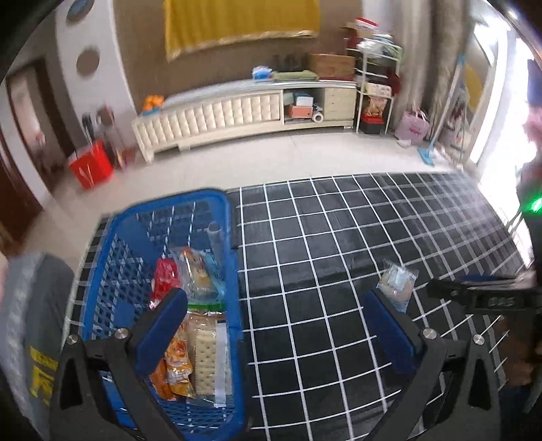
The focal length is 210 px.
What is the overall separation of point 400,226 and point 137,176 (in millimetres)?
1672

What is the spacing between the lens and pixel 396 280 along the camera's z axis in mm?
255

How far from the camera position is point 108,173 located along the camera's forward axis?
1.364m

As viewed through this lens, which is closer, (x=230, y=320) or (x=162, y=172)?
(x=230, y=320)

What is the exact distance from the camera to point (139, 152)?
5.233 ft

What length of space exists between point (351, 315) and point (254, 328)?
0.434ft

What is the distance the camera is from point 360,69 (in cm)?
110.2

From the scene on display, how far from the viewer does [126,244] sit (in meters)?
0.234

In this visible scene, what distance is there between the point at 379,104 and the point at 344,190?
56.17 inches

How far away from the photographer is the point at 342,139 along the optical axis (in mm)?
1407

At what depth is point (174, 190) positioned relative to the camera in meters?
1.155

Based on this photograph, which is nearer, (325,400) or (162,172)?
(325,400)

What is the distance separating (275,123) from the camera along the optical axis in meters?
1.405

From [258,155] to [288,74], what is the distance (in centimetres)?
63.7

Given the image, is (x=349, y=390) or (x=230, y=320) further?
(x=349, y=390)

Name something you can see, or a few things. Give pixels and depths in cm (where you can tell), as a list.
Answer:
- red bag [90, 168]
- long white cabinet [237, 112]: 129.0 cm
- black grid mat [339, 237]: 33.7 cm
- blue plastic basket [234, 278]: 16.7 cm
- packet [396, 285]: 25.1 cm
- grey cushioned seat [30, 322]

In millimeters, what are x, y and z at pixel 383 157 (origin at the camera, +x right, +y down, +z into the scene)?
(774, -490, 1261)

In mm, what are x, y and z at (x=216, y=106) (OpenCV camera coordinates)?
(-397, -832, 1220)
